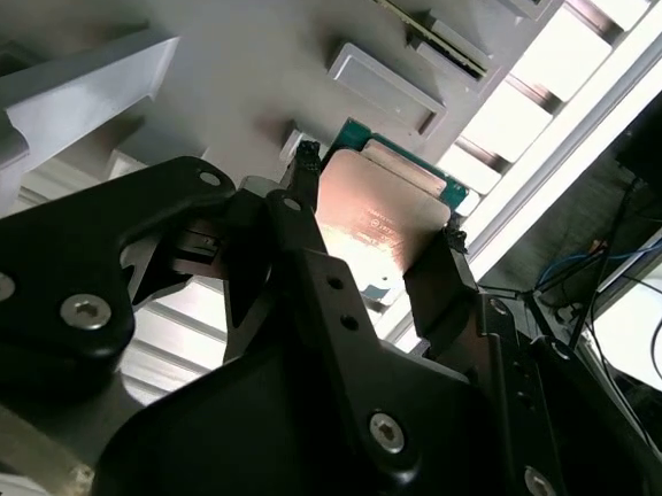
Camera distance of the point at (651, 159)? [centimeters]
102.1 cm.
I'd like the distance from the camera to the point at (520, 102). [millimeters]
230 mm.
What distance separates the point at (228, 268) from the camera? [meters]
0.107 m.
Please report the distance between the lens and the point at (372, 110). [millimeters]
226 mm.
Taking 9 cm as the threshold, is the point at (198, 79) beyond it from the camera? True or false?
True.
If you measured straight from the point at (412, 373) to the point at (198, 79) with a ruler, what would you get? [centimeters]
19.1 cm.
